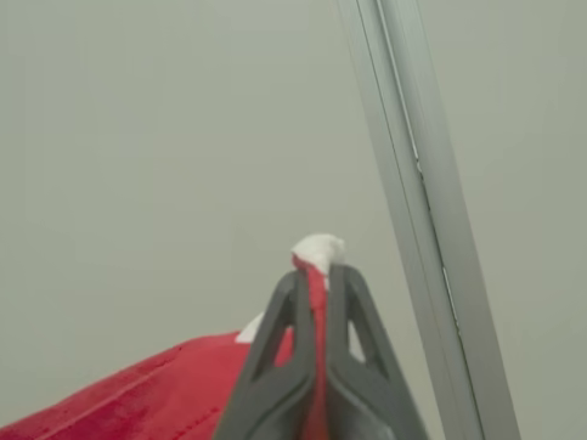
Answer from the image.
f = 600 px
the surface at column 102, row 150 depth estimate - 0.673 meters
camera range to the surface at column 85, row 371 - 0.709 meters
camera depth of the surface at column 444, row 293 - 0.574 meters
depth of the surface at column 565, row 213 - 0.528 meters
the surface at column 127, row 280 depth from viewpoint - 0.678 meters
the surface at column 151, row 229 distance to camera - 0.661 meters
